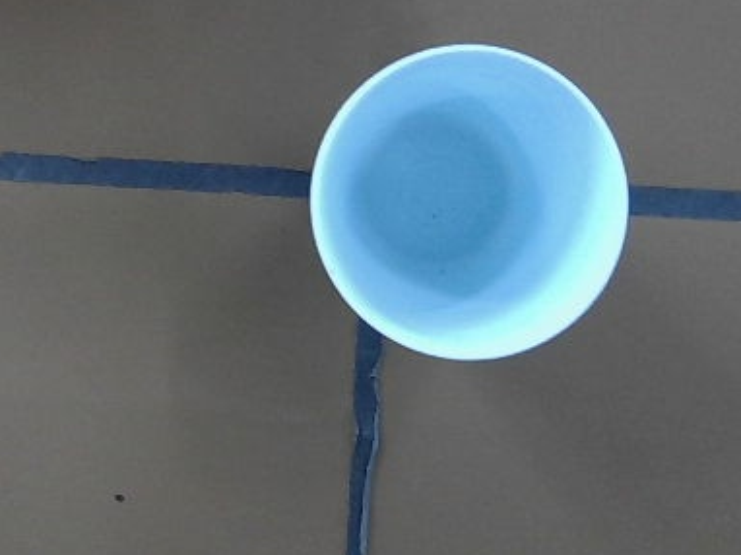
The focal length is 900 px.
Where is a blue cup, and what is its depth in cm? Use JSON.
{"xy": [468, 177], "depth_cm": 29.8}
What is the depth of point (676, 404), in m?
0.298
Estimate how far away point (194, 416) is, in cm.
31.1
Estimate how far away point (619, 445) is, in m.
0.300
